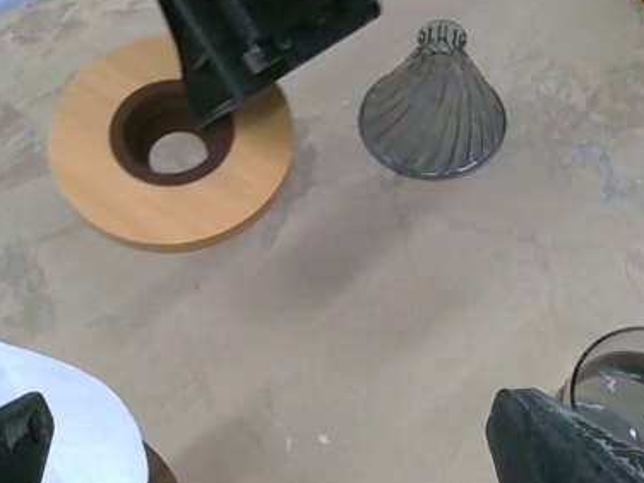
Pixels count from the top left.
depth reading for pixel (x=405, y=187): 532 mm
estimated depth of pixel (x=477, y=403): 450 mm
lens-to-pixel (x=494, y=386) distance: 455 mm
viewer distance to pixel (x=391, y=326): 479 mm
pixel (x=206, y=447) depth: 446 mm
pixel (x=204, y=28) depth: 303 mm
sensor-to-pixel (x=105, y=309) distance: 498 mm
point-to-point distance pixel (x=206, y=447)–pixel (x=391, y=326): 140 mm
